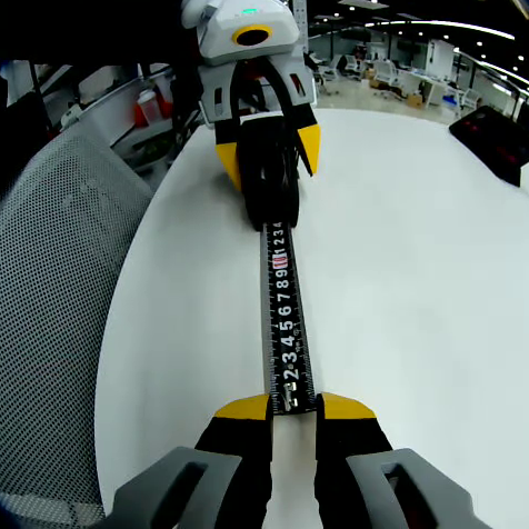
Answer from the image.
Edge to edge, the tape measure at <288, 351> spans 24mm.
